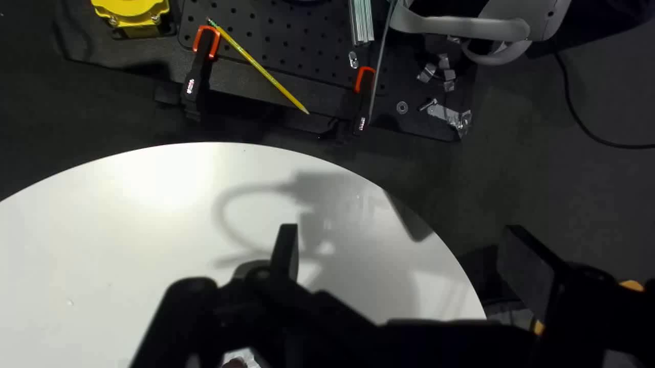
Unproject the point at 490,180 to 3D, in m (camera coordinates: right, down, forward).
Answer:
(0.685, -0.027, 1.599)

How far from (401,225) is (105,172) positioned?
452mm

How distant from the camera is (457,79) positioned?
0.637 metres

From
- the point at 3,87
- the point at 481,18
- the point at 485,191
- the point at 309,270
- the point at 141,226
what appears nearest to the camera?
the point at 481,18

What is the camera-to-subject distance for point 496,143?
159.6cm

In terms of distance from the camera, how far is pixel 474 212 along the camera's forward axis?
1.589 meters

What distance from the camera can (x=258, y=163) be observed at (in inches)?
22.37

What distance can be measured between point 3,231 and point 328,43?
1.681 ft

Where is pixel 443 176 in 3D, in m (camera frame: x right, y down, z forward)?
(0.471, -0.043, 1.546)

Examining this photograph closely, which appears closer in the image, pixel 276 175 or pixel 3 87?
pixel 276 175

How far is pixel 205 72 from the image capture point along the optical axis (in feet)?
1.683

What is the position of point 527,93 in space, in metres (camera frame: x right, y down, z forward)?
(0.855, -0.403, 1.620)

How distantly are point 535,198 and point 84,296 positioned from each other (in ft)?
5.553

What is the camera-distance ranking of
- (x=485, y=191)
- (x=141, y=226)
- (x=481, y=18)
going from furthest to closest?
(x=485, y=191) → (x=141, y=226) → (x=481, y=18)

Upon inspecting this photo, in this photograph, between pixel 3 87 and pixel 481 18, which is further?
pixel 3 87

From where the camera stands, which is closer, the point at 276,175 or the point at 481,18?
the point at 481,18

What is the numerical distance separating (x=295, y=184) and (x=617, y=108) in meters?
1.800

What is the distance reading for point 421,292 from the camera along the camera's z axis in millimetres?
642

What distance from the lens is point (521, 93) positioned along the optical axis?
1.614m

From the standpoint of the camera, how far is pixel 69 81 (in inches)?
45.07

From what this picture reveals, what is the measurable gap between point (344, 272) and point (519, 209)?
1312 millimetres

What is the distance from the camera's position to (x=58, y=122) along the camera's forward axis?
114.2 cm

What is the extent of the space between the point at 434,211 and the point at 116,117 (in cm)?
120.0
